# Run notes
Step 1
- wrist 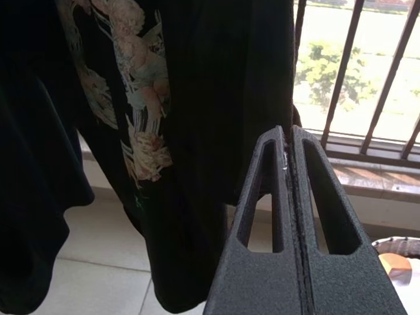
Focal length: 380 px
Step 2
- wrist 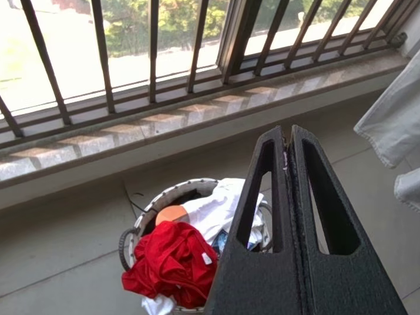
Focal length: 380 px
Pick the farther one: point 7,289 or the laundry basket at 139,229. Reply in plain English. Point 7,289 is deeper.
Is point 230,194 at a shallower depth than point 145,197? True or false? True
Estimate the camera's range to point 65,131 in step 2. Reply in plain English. Approximately 117.0 cm.
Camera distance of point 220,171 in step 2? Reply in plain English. Looks like 156.2 cm.
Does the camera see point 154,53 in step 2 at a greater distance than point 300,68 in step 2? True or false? False
